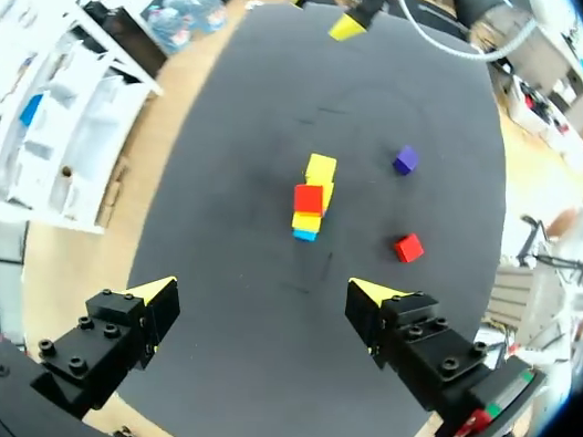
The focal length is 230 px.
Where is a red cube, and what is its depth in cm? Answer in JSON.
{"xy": [308, 194], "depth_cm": 24.6}
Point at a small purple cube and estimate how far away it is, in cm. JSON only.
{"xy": [406, 163], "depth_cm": 30.0}
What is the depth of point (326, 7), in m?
0.459
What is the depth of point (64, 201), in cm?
103.2
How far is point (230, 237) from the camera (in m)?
0.374
